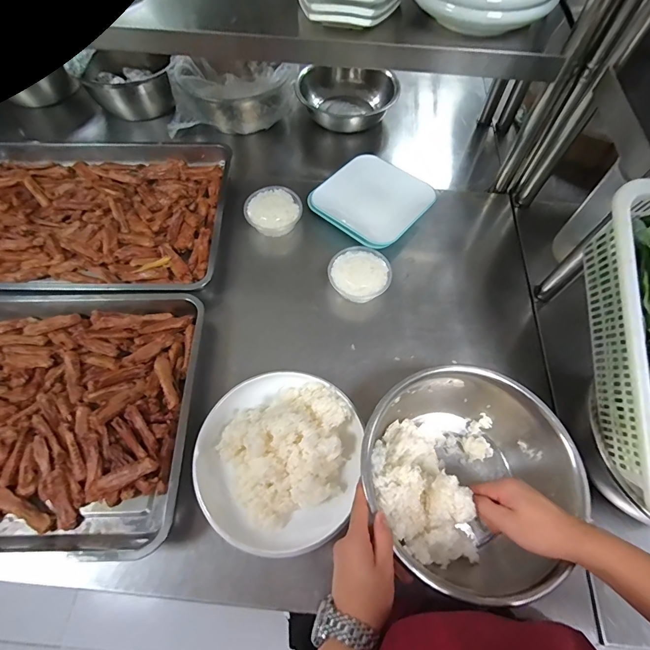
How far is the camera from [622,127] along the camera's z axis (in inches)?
21.08

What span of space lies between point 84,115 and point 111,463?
3.567 ft

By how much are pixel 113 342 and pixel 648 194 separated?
806 millimetres

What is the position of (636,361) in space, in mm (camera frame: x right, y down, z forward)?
(362, 42, 421)

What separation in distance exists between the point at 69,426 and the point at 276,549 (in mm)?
366

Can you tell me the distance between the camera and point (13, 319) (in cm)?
65.6

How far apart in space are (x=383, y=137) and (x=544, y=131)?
41.2 centimetres

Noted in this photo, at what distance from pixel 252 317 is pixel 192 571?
40.4 centimetres

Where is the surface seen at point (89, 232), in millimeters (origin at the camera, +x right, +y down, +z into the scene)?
(-477, -187, 734)

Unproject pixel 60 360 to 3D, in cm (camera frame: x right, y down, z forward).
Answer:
(-45.2, 6.1, 61.9)

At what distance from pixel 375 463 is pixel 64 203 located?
32.29 inches

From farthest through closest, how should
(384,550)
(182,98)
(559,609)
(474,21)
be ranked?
(182,98)
(474,21)
(559,609)
(384,550)

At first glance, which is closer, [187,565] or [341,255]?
[187,565]

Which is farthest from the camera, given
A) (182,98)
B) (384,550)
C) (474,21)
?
(182,98)

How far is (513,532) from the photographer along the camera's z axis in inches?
15.77

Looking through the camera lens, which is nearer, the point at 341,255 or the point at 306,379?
the point at 306,379

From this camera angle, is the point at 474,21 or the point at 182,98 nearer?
the point at 474,21

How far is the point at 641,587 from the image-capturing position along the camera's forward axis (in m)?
0.342

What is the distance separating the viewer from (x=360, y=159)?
817 mm

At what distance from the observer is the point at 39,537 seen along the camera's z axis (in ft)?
1.660

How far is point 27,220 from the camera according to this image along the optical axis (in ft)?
2.472

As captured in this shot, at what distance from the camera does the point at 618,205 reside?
0.433 metres

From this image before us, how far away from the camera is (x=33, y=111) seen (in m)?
1.072
